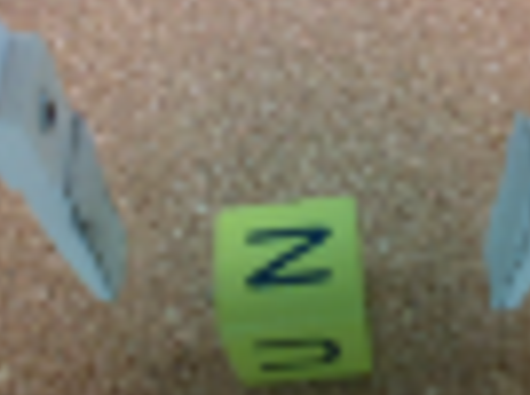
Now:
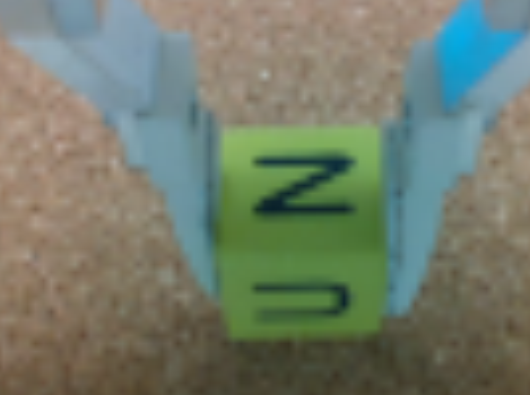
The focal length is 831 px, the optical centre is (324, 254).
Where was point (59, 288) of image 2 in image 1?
[71, 327]
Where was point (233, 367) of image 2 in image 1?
out of view
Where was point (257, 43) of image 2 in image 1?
[263, 74]
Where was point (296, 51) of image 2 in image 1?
[301, 81]
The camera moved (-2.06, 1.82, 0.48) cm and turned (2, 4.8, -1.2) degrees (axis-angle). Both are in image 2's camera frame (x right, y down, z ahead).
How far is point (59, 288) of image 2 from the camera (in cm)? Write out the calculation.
Same point in image 1: (71, 327)
Lens distortion: small
Corrected for the turn = (71, 327) rotated by (-2, -4.8, 1.2) degrees = (-10, 353)
Shift in x = -10 − 59 = -69 px
Pixels from centre = -10 − 324 = -334 px
Depth = (focal length × move right − pixels from centre × move ahead) ÷ shift = (831 × (-2.06) − (-334) × 0.48) ÷ (-69) = (-1711.86 − (-160.32)) ÷ (-69) = -1551.54 ÷ (-69) = 22.5 cm
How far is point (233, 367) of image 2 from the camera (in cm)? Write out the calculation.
Same point in image 1: out of view, so can't triangulate
Depth by eye ≈ 21.0 cm
